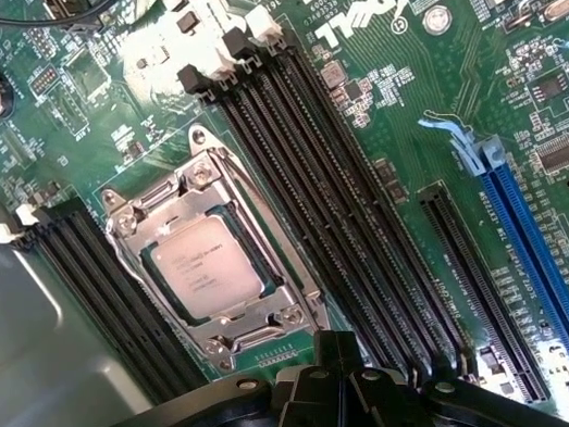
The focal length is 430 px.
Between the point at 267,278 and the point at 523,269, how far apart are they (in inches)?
3.86

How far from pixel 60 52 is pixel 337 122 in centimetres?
12.0

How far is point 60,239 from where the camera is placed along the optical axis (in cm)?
21.0

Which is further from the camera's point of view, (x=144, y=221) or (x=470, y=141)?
(x=144, y=221)

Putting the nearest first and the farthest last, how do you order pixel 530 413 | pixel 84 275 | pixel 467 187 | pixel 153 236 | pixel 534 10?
pixel 530 413, pixel 534 10, pixel 467 187, pixel 153 236, pixel 84 275

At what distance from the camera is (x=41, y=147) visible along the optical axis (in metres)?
0.201

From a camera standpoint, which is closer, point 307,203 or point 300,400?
point 300,400

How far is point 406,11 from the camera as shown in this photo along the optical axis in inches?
5.29

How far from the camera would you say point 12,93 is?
0.639ft

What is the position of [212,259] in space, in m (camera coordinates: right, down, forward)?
(-0.030, 0.019, 0.180)

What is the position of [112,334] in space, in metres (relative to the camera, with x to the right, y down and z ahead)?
(-0.089, 0.063, 0.224)

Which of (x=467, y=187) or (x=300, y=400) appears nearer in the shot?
(x=300, y=400)

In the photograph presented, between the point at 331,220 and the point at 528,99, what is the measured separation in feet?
0.249

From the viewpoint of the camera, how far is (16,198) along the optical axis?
21.7 centimetres

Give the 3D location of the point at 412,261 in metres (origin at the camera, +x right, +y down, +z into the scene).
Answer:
(0.047, 0.018, 0.155)

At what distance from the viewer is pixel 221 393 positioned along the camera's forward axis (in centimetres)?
10.0

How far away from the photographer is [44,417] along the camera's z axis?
0.198m

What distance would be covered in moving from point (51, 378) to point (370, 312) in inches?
6.19

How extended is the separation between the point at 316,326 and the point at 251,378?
0.077 meters

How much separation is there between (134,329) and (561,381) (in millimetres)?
192

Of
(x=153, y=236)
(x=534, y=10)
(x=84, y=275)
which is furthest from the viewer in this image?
(x=84, y=275)

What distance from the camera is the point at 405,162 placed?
15.0cm

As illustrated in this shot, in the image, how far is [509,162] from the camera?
0.138 meters
